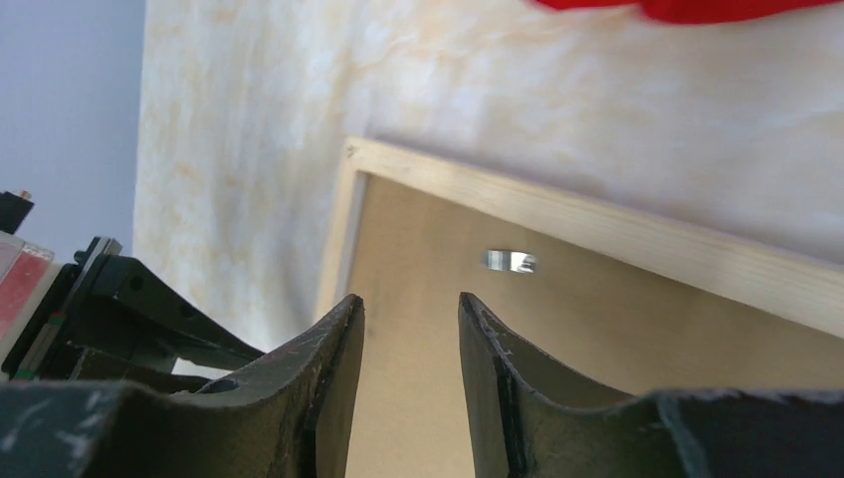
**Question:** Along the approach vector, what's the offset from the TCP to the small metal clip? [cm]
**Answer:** 2.5 centimeters

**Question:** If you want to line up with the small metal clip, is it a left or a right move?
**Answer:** right

